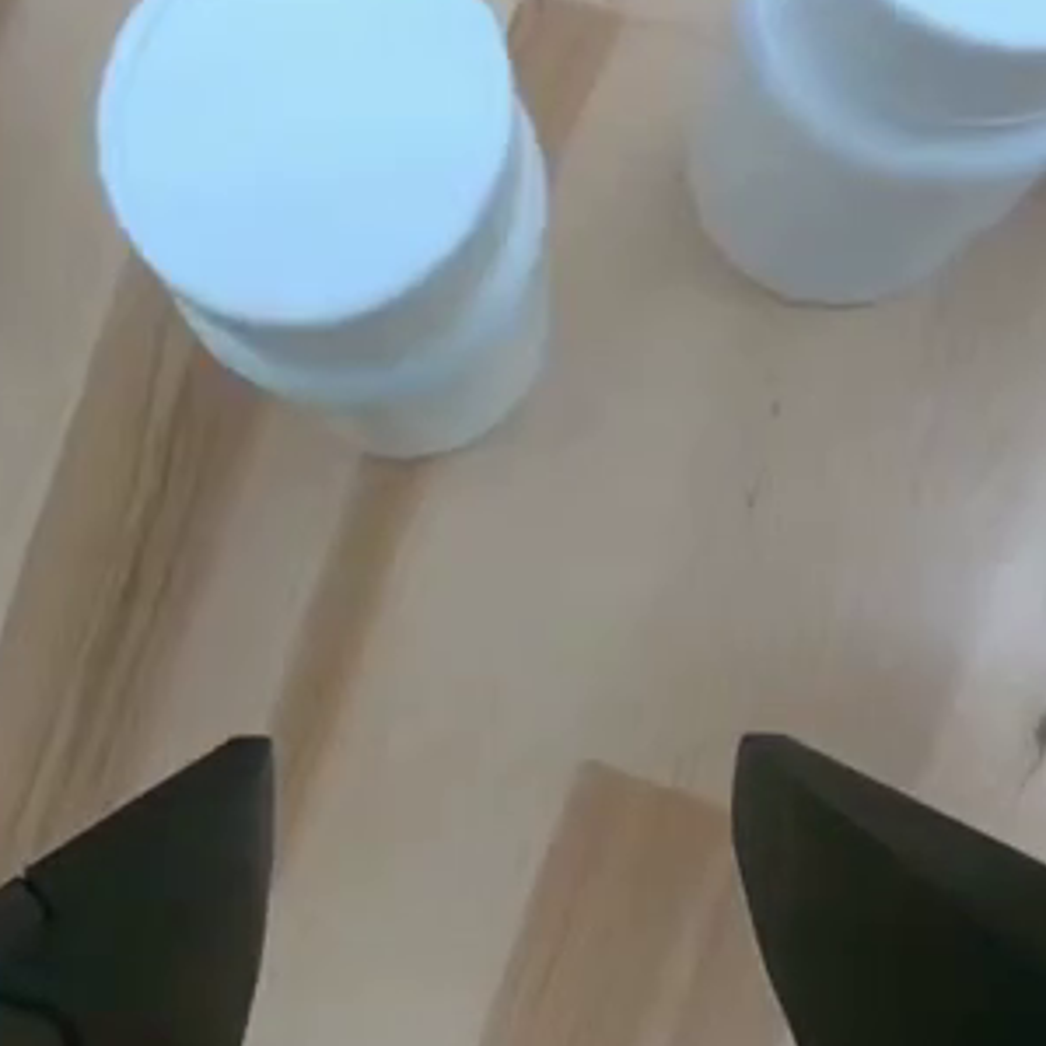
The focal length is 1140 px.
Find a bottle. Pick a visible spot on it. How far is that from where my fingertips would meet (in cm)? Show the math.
Where the fingertips would meet: at (511, 777), depth ≈ 10.9 cm
Bottle: at (320, 155), depth ≈ 9.4 cm
Ahead = object depth - fingertip depth = 9.4 - 10.9 = -1.5 cm
Right of the fingertips ≈ -1.7 cm
Down from the fingertips ≈ -5.4 cm
Straight-line distance = √(ahead² + right² + down²) = √((-1.5)² + (-1.7)² + (-5.4)²) = 5.9 cm
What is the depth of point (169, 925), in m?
0.07
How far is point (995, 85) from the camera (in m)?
0.09
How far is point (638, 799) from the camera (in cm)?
15.9
